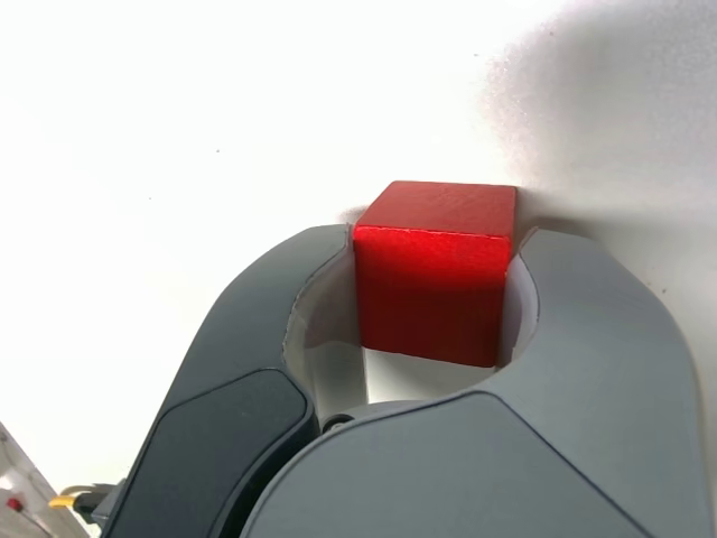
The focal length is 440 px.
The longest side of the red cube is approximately two inches.
